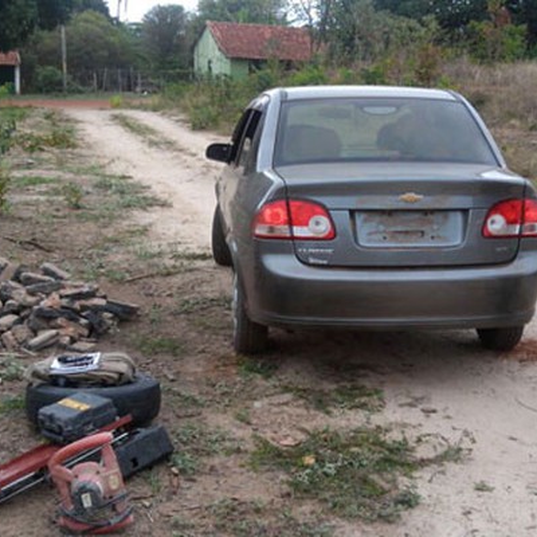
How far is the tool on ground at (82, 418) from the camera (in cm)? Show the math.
Endpoints: (39, 431), (112, 401)
True size ≈ 31.3 cm
Size in pixels = sqrt((112 - 39)^2 + (431 - 401)^2) = 79 px
Focal length ≈ 890 px
Distance from the camera = focal length * true size / size in pixels = 890 * 31.3 / 79 = 352.6 cm
